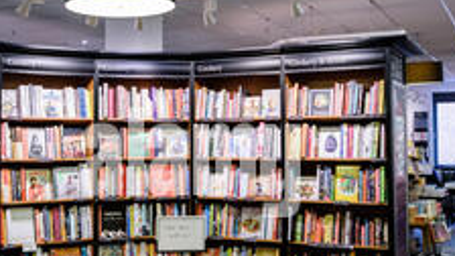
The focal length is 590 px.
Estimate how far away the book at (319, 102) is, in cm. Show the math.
Endpoints: (321, 88), (321, 117)
Real size ≈ 24.8 cm
Apparent size = 117 - 88 = 29 px
Depth = focal length × real size / apparent size = 590 × 24.8 / 29 = 504.6 cm
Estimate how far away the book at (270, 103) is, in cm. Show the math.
Endpoints: (270, 88), (270, 118)
Real size ≈ 27.1 cm
Apparent size = 118 - 88 = 30 px
Depth = focal length × real size / apparent size = 590 × 27.1 / 30 = 533.0 cm
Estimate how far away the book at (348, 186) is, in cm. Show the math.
Endpoints: (346, 165), (346, 202)
Real size ≈ 31.8 cm
Apparent size = 202 - 165 = 37 px
Depth = focal length × real size / apparent size = 590 × 31.8 / 37 = 507.1 cm
